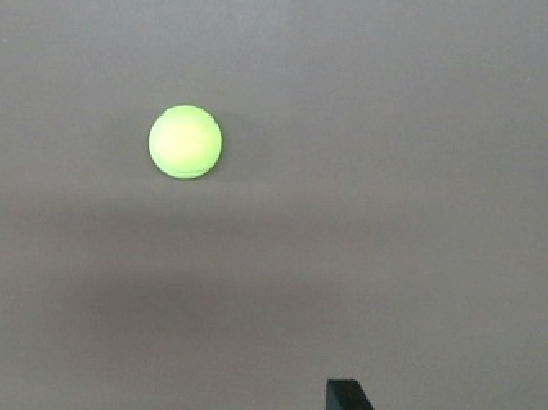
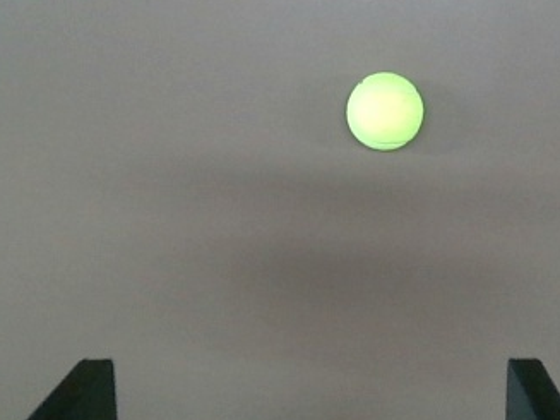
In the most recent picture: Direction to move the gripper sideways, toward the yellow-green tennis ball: right.
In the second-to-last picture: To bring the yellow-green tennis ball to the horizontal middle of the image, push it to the right.
